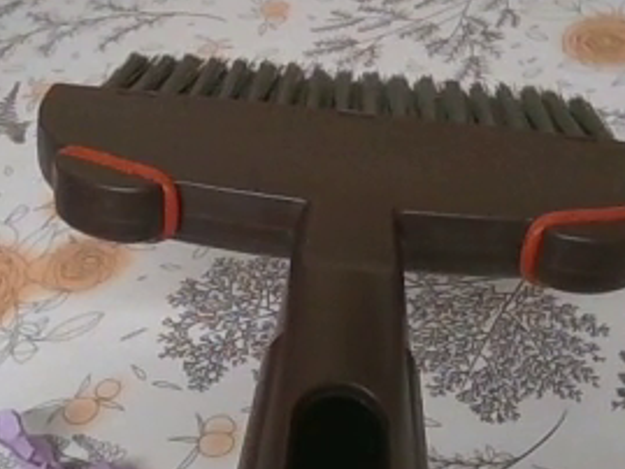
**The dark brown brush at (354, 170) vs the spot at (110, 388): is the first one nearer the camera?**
yes

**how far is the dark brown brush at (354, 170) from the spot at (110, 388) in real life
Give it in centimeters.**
14.1 centimeters

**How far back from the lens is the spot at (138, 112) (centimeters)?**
20.5 centimeters

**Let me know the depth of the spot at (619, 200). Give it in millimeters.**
192 millimeters

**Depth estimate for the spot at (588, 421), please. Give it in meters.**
0.264 meters

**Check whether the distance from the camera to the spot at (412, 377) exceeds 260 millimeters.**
no

